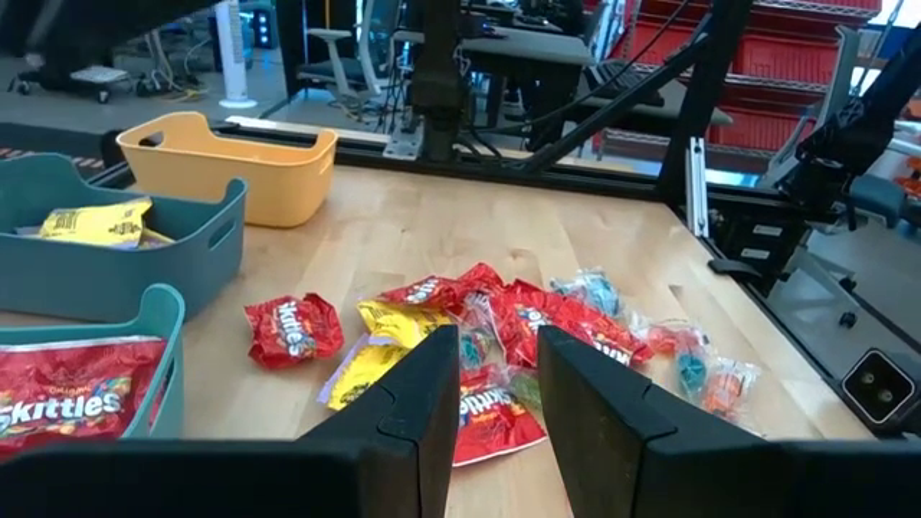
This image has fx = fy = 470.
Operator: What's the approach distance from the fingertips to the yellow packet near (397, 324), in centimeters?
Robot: The yellow packet near (397, 324) is 22.9 centimeters ahead.
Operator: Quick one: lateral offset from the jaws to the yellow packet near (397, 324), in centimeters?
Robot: Maybe 6.2 centimeters to the left.
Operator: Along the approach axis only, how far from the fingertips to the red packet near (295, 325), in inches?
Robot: Approximately 8.5 inches.
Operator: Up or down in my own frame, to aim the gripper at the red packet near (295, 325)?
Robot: It's down.
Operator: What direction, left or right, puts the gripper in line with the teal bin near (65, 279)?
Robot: That's left.
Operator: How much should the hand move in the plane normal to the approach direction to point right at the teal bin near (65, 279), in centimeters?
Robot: Shift 28.3 centimeters to the left and 6.2 centimeters down.
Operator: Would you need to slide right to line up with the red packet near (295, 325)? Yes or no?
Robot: no
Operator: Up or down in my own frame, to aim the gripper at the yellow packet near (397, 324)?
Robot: Go down.
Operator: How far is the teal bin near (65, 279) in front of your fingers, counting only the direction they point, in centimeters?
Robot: 19.5 centimeters forward.
